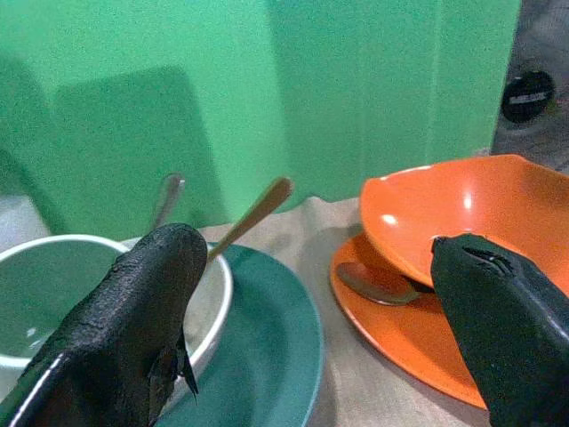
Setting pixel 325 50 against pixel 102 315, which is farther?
pixel 325 50

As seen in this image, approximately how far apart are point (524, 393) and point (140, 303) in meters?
0.071

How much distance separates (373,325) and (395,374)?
0.035m

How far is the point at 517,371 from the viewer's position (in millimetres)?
67

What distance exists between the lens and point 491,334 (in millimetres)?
74

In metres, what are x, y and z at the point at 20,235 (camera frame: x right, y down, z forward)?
(-0.231, 0.019, 0.315)

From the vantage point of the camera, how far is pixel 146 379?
2.71 inches

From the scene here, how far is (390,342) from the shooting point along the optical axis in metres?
0.249

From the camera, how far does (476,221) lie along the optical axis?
0.333 m

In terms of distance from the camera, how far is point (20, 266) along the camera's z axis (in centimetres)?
19.7

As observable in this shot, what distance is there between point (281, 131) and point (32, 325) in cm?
26.8

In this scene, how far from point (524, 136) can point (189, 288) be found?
2.665ft

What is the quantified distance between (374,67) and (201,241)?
1.069 ft

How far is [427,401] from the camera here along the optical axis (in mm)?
221

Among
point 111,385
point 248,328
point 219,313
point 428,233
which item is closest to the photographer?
point 111,385

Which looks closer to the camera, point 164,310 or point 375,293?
point 164,310

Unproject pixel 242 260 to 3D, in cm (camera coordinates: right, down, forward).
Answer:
(-3.9, 4.0, 31.5)

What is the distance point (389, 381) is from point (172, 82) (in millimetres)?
306

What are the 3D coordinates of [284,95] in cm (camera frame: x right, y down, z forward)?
(-0.2, -11.7, 36.2)

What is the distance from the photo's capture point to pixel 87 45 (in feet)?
1.020

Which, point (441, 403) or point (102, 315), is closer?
point (102, 315)

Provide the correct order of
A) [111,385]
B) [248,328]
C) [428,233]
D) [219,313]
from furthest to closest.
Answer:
[428,233], [248,328], [219,313], [111,385]

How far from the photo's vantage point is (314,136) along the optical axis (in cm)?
38.9
